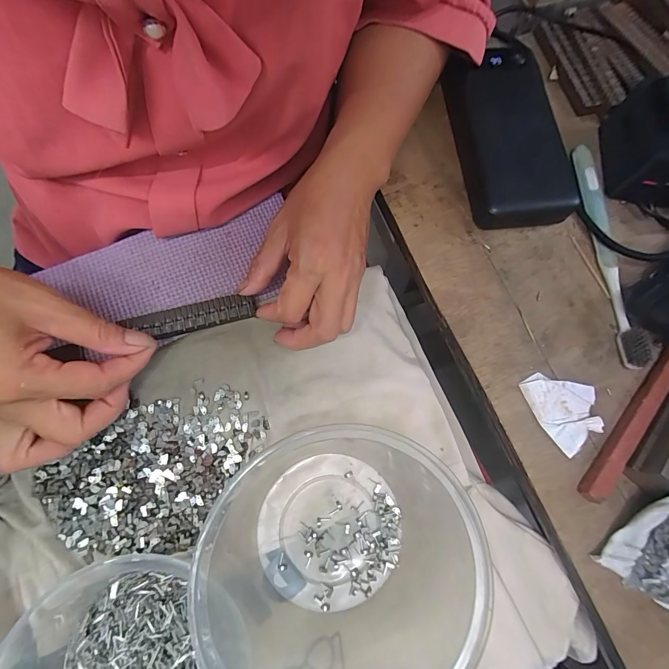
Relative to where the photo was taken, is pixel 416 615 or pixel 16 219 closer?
pixel 416 615

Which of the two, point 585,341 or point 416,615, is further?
point 585,341

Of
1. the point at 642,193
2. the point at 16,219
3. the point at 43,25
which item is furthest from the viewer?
the point at 16,219

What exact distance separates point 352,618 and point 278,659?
0.168ft

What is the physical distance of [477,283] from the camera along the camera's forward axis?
270 millimetres

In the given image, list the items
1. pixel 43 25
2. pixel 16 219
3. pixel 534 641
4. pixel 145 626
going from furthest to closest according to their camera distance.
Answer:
pixel 16 219 > pixel 534 641 > pixel 145 626 > pixel 43 25

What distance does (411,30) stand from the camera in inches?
10.21

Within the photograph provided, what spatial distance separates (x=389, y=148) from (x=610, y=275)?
19.1 cm

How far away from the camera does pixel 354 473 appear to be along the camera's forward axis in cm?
26.1

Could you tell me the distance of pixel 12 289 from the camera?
7.68 inches

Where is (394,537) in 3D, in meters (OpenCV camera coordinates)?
(0.041, 0.139, 0.251)

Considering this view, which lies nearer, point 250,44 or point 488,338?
point 250,44

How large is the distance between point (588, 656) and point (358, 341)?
0.268 m

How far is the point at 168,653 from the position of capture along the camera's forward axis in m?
0.213

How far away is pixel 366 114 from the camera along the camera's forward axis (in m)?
0.246

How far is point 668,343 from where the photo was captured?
25.5 cm

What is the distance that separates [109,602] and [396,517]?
0.599ft

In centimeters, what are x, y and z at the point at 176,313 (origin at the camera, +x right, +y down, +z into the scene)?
(-11.6, -1.6, 26.9)

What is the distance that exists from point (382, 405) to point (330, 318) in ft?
0.248

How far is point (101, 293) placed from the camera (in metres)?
0.278

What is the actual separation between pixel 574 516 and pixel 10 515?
351 mm

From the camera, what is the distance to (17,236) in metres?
0.378

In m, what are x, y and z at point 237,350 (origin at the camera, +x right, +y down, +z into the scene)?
(-0.071, 0.012, 0.270)
